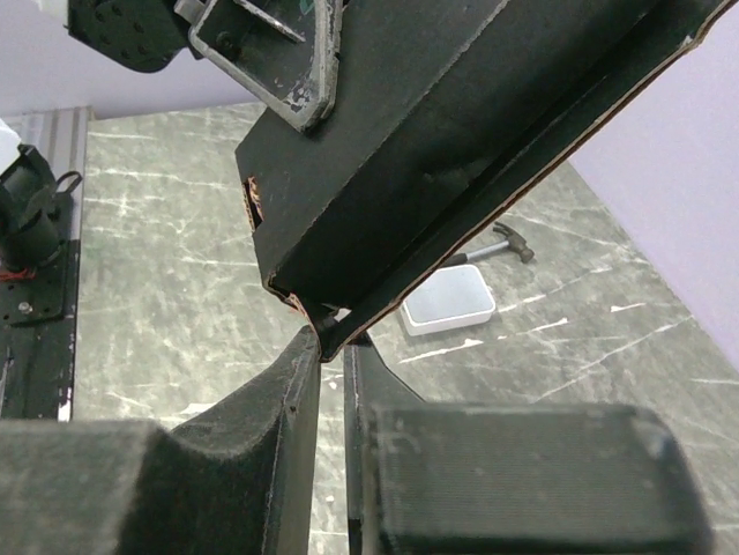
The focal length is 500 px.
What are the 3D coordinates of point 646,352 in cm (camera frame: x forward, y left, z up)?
(58.3, -31.8, -8.6)

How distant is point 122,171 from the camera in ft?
2.251

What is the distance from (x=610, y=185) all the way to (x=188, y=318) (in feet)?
1.960

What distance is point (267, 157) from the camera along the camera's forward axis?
0.566 ft

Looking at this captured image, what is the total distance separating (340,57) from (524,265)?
0.533m

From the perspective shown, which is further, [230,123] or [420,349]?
[230,123]

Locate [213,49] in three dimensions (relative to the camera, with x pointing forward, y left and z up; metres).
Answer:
(0.192, 0.061, 0.089)

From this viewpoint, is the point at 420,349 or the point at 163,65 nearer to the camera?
the point at 163,65

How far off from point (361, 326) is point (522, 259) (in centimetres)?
55.0

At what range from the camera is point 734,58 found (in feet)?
1.729

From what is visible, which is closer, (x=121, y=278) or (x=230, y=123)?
(x=121, y=278)

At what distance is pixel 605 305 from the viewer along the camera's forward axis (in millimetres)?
619

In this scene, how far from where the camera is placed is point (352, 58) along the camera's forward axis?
0.152 meters

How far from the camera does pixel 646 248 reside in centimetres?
68.2

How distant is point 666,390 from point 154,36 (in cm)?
58.9

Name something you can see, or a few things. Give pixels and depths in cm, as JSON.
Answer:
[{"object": "hammer", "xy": [509, 243], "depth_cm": 65.9}]

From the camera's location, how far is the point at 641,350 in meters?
0.584

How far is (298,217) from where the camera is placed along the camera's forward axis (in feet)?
0.469
